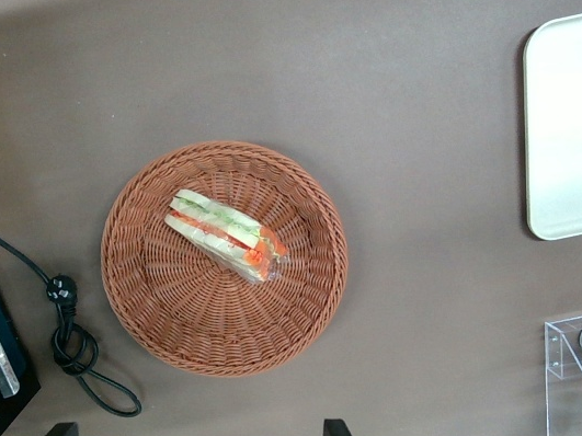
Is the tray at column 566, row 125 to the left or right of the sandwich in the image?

right

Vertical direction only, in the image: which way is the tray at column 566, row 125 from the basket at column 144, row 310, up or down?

up

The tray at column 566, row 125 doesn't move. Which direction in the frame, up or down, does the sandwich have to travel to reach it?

up

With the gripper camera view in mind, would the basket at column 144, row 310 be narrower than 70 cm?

Yes.

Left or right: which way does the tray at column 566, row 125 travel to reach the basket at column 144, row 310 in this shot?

left

